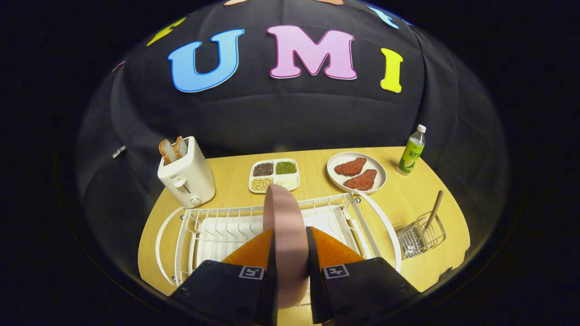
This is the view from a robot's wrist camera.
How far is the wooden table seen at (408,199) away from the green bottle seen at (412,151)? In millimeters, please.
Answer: 180 mm
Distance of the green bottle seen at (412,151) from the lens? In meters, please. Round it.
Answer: 0.37 m
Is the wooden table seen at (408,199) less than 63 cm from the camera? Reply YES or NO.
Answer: YES
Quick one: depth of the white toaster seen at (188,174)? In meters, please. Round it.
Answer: 0.30 m
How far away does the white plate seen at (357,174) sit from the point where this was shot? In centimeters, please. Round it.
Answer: 45 cm
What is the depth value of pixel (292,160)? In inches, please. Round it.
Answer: 20 in
